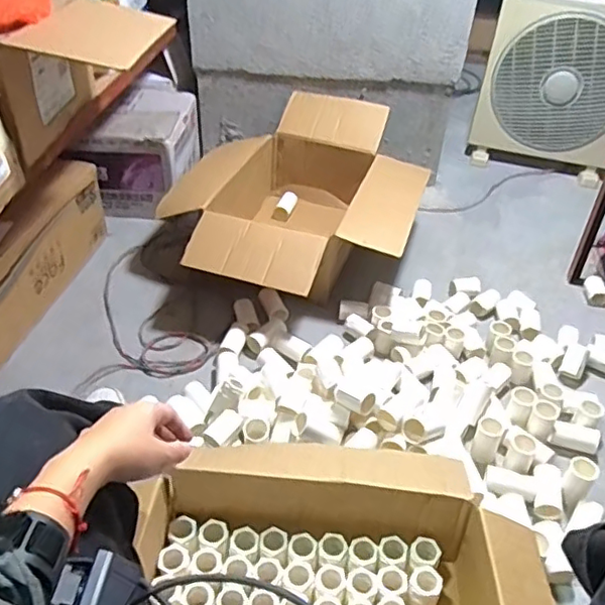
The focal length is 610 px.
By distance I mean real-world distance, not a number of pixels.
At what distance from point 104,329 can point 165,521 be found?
0.468 metres

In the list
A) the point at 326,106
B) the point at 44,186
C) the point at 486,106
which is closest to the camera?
the point at 44,186

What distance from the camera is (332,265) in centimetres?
110.7

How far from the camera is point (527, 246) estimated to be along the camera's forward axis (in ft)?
4.353

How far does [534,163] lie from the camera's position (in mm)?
1612

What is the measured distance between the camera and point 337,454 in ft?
2.597

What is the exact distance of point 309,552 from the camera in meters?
0.730

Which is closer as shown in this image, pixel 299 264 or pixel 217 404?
pixel 217 404

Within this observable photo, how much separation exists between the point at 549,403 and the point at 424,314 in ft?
0.912

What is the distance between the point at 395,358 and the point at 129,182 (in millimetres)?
697

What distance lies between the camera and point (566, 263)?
1.275 m

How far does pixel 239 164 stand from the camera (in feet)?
4.126

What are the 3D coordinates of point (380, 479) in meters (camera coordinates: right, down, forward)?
(0.094, 0.214, 0.733)

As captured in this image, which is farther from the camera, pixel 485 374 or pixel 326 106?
pixel 326 106

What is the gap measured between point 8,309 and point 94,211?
312 mm

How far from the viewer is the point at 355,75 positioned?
134.1 centimetres

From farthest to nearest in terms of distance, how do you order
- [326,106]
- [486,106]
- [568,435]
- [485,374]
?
[486,106], [326,106], [485,374], [568,435]

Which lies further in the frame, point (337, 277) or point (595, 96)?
point (595, 96)

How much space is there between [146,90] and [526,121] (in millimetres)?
921

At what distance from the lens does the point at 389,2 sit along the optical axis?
4.039 feet

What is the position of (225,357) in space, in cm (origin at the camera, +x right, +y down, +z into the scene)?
(-13.1, 9.3, 102.9)

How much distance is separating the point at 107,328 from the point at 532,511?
756 mm

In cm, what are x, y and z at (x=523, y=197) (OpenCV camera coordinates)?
(53.6, -25.5, 147.0)
